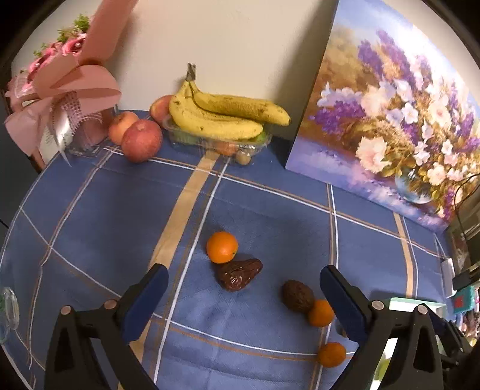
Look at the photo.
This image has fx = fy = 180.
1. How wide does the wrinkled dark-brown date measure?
32 mm
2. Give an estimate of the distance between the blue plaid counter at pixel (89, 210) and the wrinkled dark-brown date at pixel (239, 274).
251 mm
